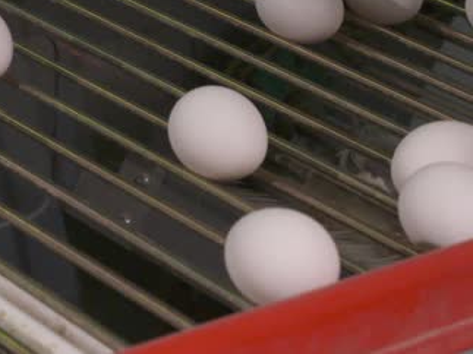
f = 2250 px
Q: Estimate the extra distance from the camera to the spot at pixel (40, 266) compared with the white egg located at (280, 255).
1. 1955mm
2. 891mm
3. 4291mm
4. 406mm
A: 4
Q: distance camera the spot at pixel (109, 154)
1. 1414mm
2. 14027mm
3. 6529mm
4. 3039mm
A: 1
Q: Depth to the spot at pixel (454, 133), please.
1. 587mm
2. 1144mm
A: 2
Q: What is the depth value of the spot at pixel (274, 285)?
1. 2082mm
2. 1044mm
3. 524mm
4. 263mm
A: 2
